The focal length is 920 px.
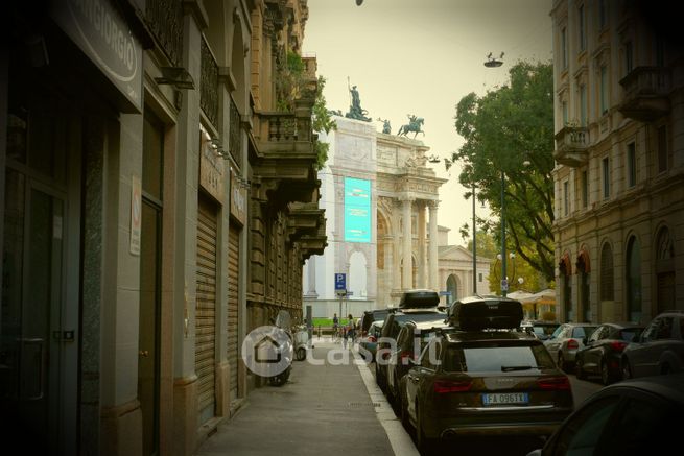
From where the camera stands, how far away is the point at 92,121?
282 inches

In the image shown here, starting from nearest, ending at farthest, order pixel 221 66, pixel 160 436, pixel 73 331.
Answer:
pixel 73 331
pixel 160 436
pixel 221 66

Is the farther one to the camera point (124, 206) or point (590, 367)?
point (590, 367)

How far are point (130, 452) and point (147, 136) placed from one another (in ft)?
11.2

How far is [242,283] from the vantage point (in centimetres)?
1750

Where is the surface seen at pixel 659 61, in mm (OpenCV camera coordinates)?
(10997, -5788, 32031)

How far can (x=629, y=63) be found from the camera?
35.1 metres

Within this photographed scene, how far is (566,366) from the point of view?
90.7ft

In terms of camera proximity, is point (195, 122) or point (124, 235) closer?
point (124, 235)

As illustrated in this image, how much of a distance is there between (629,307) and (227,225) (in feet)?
79.7

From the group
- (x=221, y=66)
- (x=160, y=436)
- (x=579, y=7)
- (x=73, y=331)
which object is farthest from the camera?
(x=579, y=7)

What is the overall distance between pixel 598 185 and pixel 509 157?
8.96m

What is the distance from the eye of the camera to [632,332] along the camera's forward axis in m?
22.7

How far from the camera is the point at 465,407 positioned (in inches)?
400

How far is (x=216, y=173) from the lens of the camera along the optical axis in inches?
518

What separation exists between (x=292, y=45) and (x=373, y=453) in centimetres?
3121

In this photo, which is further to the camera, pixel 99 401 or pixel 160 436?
pixel 160 436

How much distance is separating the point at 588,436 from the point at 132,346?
4.73 meters

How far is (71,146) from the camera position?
7.04m

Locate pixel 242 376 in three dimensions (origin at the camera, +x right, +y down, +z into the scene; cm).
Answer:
(-187, 279, 1739)

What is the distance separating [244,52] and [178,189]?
7384mm

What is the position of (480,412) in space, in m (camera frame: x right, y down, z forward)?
(1.52, 2.02, 10.10)

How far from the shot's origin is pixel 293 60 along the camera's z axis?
33094 millimetres
